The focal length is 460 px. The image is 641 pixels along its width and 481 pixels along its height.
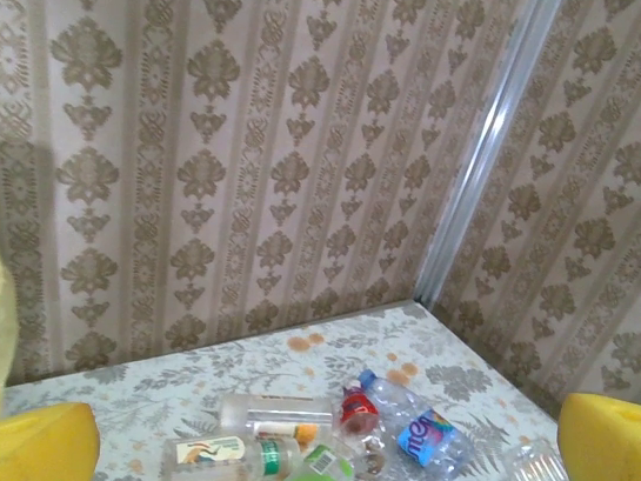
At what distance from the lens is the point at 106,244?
0.590 meters

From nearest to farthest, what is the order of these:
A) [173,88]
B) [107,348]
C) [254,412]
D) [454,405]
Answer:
[173,88], [254,412], [107,348], [454,405]

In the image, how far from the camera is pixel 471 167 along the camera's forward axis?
929 millimetres

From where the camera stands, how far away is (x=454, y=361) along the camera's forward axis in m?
0.866

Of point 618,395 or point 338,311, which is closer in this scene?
point 618,395

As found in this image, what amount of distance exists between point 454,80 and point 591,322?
48.1 centimetres

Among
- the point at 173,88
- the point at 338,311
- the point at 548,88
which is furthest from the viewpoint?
the point at 338,311

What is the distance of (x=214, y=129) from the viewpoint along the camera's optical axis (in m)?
0.599

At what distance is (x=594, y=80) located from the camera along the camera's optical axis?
753 millimetres

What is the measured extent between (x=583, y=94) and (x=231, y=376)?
0.738m

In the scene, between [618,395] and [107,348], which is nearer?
[107,348]

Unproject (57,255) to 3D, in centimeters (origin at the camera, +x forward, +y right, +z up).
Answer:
(56.1, -32.7, -1.9)

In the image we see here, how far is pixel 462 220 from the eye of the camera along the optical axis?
97.4 centimetres

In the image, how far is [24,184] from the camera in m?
0.502

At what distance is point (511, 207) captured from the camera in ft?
2.928

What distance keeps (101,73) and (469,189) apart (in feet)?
2.331

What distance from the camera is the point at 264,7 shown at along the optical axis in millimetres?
557

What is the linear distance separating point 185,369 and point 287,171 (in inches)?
13.46

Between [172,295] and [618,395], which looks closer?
[172,295]

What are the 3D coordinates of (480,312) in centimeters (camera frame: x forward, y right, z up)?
(96.8, 33.9, -15.2)

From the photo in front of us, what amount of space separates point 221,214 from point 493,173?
1.815ft

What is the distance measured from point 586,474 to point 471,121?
0.872m

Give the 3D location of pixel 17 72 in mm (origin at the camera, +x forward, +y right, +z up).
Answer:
(451, -301, 167)
